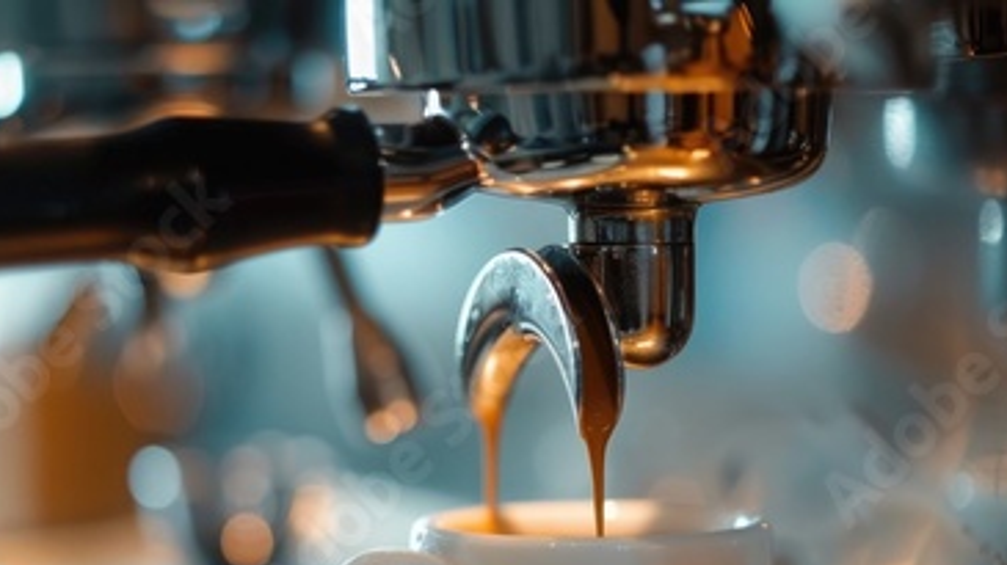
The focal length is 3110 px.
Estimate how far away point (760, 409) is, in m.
0.83
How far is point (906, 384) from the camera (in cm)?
77.3
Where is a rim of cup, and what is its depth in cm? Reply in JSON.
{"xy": [583, 522], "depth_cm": 74.6}
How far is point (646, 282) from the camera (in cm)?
68.4
